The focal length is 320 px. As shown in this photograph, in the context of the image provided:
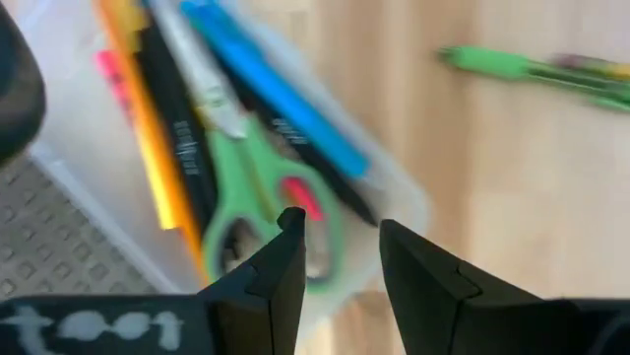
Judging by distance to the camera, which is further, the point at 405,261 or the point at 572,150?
the point at 572,150

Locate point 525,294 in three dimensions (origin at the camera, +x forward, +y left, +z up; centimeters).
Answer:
(6.1, -4.0, -2.2)

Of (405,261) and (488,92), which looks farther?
(488,92)

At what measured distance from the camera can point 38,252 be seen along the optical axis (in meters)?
0.205

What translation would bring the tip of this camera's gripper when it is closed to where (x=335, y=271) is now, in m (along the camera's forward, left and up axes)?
(0.055, 0.001, -0.028)

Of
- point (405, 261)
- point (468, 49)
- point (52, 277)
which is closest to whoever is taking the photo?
point (405, 261)

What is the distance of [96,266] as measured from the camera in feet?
0.664

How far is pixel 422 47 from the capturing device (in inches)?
6.64

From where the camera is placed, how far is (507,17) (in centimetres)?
16.2

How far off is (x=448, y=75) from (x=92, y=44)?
0.201 metres

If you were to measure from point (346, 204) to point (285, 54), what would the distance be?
0.090m

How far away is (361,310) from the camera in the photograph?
19.1 cm

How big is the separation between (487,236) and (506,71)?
8.8 cm

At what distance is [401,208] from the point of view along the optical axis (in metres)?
0.181

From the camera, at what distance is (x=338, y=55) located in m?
0.174

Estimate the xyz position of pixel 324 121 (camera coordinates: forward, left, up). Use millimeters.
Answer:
(164, -4, 30)

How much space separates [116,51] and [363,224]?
16.0 cm

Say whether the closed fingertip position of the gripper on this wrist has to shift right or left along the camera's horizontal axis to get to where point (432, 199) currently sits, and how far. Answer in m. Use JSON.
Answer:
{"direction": "right", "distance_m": 0.054}

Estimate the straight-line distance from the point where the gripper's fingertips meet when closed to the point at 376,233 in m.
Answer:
0.079

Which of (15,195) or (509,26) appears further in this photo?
(15,195)

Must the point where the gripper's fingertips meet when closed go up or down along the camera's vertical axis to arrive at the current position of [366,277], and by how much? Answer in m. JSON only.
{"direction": "down", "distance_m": 0.038}

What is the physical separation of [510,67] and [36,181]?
28.4cm

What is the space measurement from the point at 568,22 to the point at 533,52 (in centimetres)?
2.1

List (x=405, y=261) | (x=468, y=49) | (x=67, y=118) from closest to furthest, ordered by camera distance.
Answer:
(x=405, y=261) → (x=468, y=49) → (x=67, y=118)

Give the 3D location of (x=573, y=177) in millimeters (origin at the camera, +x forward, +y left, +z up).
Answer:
(168, -136, 2)

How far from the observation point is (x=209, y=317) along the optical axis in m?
0.034

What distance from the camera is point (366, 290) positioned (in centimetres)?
18.9
